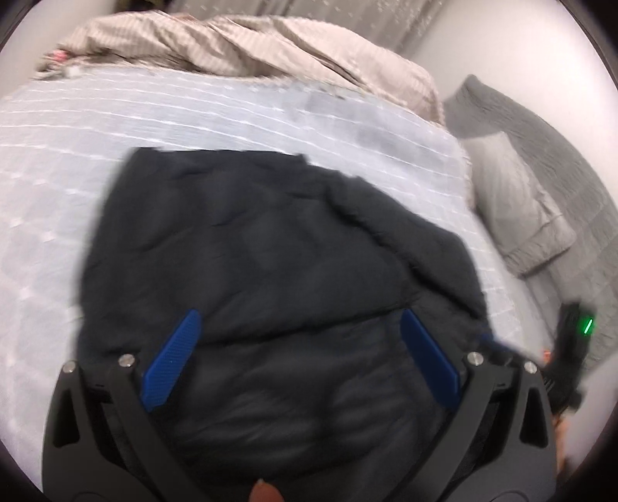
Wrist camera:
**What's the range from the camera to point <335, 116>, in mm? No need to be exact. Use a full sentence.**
Point <335, 116> is at a depth of 533 mm.

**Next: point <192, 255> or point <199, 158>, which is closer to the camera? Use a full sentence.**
Out of point <192, 255> and point <199, 158>, closest to the camera is point <192, 255>.

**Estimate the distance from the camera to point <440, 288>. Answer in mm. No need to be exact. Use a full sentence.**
The estimated depth of point <440, 288> from the camera is 285 mm.

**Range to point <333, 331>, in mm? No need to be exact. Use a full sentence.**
Point <333, 331> lies at roughly 204 mm from the camera.

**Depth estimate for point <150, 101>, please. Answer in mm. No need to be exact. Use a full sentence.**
From where the picture was taken, point <150, 101> is about 335 mm away.

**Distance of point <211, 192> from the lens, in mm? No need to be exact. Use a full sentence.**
The depth at point <211, 192> is 211 mm.

